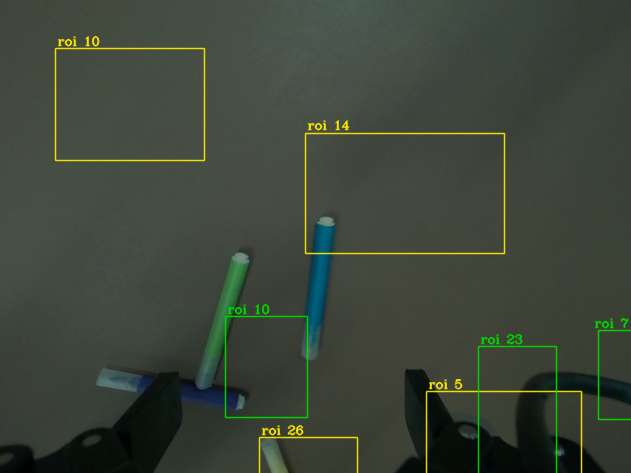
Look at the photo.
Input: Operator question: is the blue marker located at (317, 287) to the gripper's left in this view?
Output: no
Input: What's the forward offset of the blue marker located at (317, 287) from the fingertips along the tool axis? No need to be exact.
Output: 17 cm
